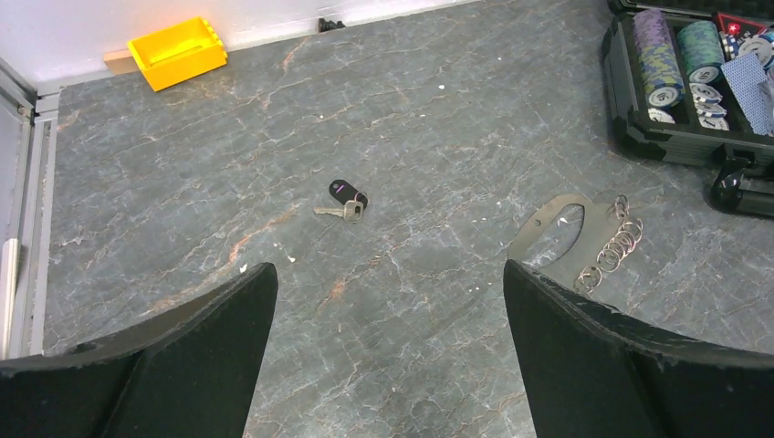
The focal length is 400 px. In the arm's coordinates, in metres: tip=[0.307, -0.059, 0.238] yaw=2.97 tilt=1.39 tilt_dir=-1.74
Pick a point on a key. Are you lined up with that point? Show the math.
Key: pixel (350, 213)
Going straight down, the gripper lands at: (391, 368)
Error right in the picture ≈ -0.042 m
Error up in the picture ≈ 0.153 m
Picture right, in the arm's axes = (cos(yaw), sin(yaw)) = (cos(2.97), sin(2.97)) = (-0.985, 0.171)
Picture up, in the arm's axes = (-sin(yaw), cos(yaw)) = (-0.171, -0.985)
Move = error right × picture right + error up × picture up = -0.042 × (-0.985, 0.171) + 0.153 × (-0.171, -0.985) = (0.015, -0.158) m
Target = tip + move = (0.307, -0.059) + (0.015, -0.158) = (0.322, -0.217) m
Distance to move = √(0.015² + (-0.158)²) = 0.159 m
Lined up (within 0.02 m)? 0.159 ≥ 0.02, so no
